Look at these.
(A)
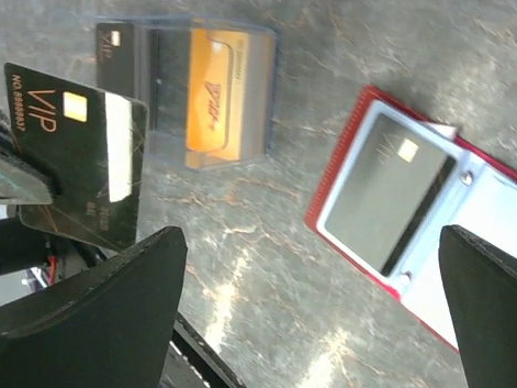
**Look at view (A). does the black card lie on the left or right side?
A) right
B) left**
B)

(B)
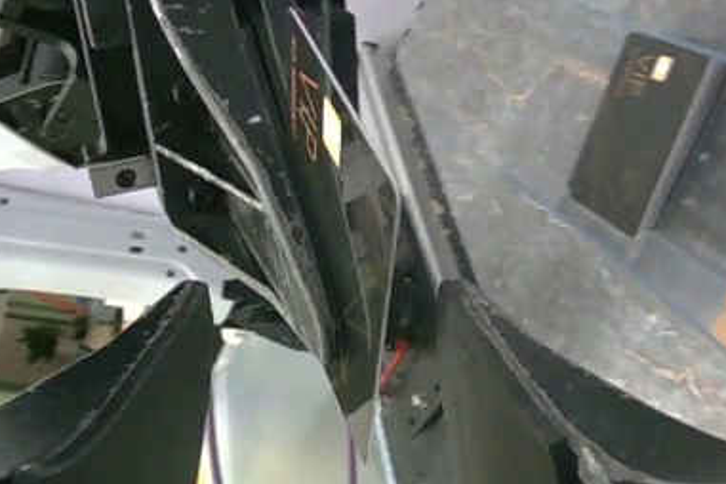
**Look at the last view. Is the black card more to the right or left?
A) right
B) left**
A)

